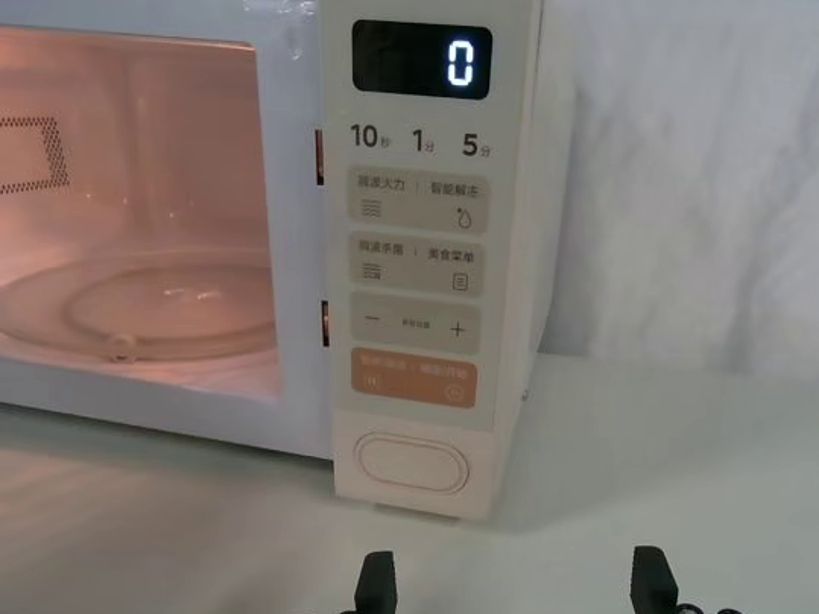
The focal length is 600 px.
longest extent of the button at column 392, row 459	6 centimetres
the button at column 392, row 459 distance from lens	29 centimetres
